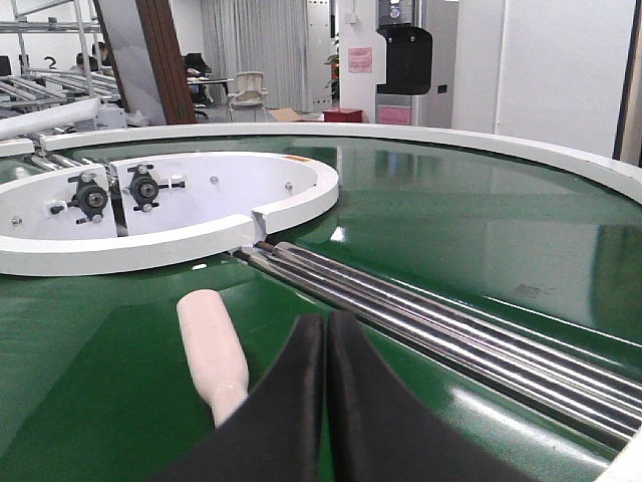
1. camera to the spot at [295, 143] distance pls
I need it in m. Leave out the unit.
1.53
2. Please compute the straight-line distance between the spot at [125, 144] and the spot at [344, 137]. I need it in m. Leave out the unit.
0.70
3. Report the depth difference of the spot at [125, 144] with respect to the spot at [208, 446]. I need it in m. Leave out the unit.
1.54
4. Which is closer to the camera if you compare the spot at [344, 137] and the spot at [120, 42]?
spot at [344, 137]
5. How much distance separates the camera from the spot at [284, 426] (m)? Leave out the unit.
0.08
